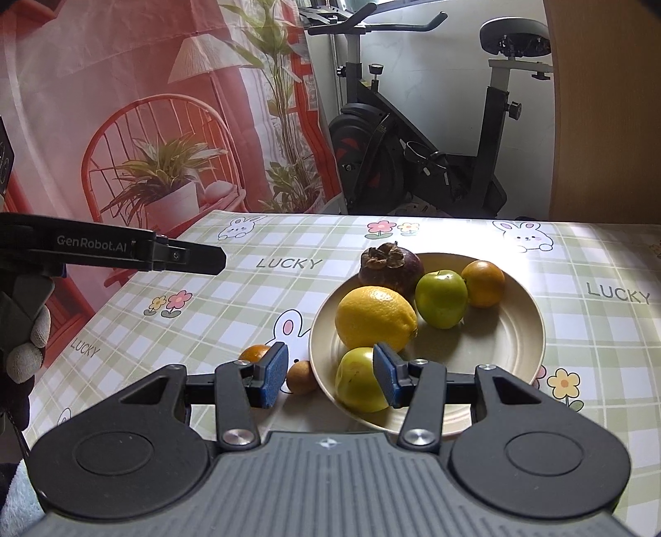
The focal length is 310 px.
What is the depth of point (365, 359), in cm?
18.7
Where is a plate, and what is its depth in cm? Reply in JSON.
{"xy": [517, 331], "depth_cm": 21.6}
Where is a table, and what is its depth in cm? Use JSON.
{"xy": [231, 298], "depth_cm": 35.5}
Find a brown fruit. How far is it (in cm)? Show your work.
Location: (303, 377)
Endpoints: (294, 363), (305, 393)
Size in pixels = √((305 - 294)² + (393 - 363)²) = 32 px
True size ≈ 2.4 cm
Depth = focal length · true size / size in pixels = 310 · 2.4 / 32 = 23.2 cm
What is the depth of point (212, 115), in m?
0.658
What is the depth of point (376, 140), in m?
1.029
